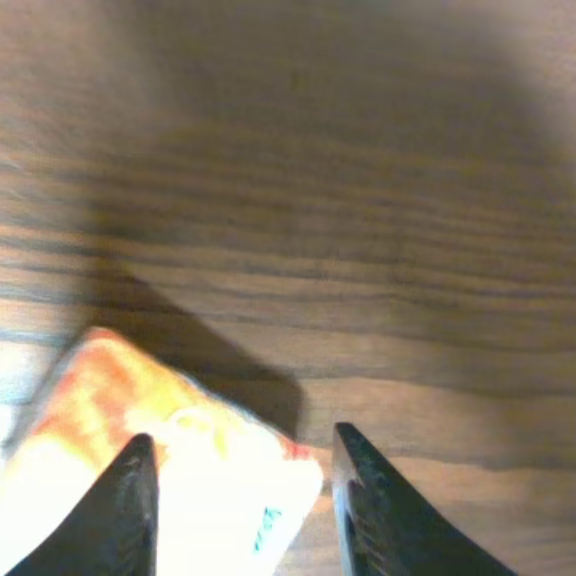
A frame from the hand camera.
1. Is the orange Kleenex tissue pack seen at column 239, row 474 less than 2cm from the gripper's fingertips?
no
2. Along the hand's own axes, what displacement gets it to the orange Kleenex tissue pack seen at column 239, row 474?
right 0.2cm / down 2.8cm / forward 2.8cm
